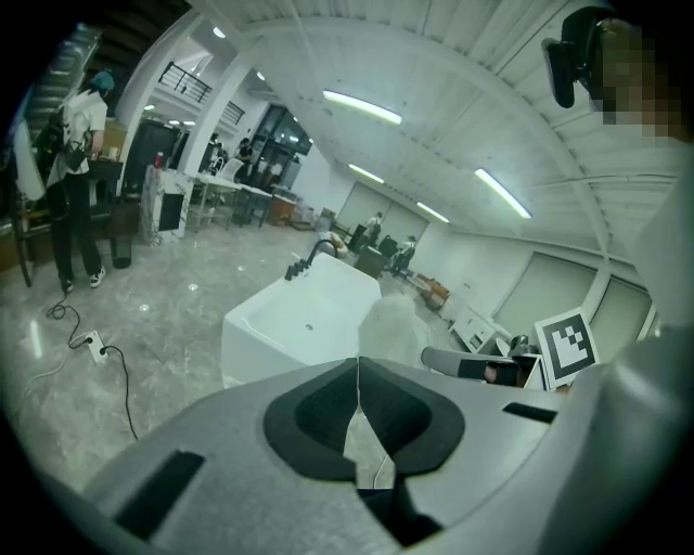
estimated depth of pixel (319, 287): 1.80 metres
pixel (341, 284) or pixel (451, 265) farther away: Pixel (451, 265)
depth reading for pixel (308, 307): 1.57 metres
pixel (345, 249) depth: 4.48 metres
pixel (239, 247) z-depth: 2.10 metres
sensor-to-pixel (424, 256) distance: 5.41 metres
